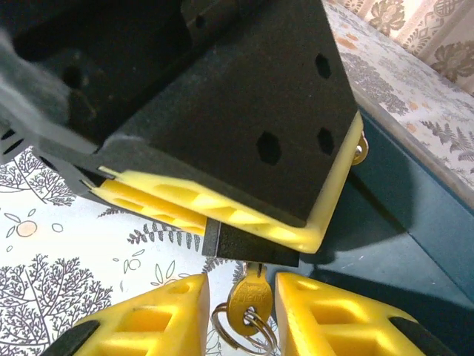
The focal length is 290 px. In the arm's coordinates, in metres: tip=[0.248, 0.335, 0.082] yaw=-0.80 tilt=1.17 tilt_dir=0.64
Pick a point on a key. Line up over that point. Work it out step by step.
Key: at (248, 295)
Where the gripper would land: (242, 288)
Offset right in the image ~ 0.001 m
Offset up in the image ~ -0.004 m
Image right, in the arm's axes = (cos(yaw), sin(yaw)) = (cos(-0.80), sin(-0.80)) = (0.697, -0.717)
Image up, in the arm's axes = (-sin(yaw), cos(yaw)) = (0.717, 0.697)
Move = offset right * image right + offset up * image up = 0.001 * (0.697, -0.717) + (-0.004) * (0.717, 0.697) = (-0.002, -0.004) m
New position = tip + move = (0.248, 0.335) + (-0.002, -0.004) = (0.246, 0.331) m
Length of the move = sqrt((-0.002)**2 + (-0.004)**2) = 0.004 m
Lined up before the move (within 0.02 m)? 0.004 < 0.02, so yes
